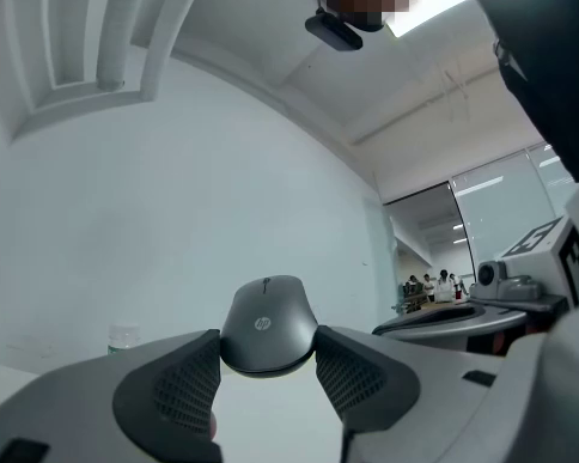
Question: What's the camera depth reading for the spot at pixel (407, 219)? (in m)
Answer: 3.79 meters

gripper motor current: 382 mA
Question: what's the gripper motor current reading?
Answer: 382 mA

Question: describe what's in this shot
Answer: A gripper is holding a grey HP computer mouse in a white-walled room, with a few people visible in the far background on the right.

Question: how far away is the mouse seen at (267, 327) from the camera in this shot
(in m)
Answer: 0.09 meters

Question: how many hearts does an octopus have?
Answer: An octopus has three hearts.

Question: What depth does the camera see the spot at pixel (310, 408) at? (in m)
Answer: 0.36 meters

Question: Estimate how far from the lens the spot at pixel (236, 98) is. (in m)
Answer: 1.07 meters

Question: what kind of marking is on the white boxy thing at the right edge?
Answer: bold black blocky shapes

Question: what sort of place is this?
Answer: It's an indoor room with white walls, ceiling pipes and glass panels, like a lab or office.

